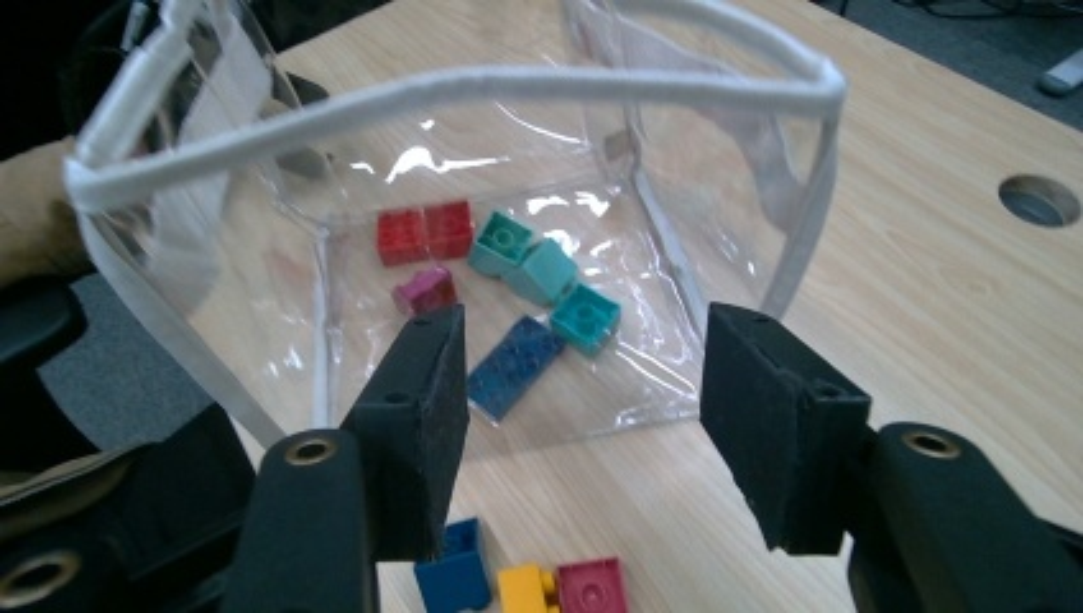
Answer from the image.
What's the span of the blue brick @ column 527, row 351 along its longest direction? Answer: 6.2 cm.
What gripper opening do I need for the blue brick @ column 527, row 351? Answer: 2.9 cm.
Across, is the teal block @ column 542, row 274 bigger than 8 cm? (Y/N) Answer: N.
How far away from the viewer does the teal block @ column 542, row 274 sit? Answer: 34.7 cm.
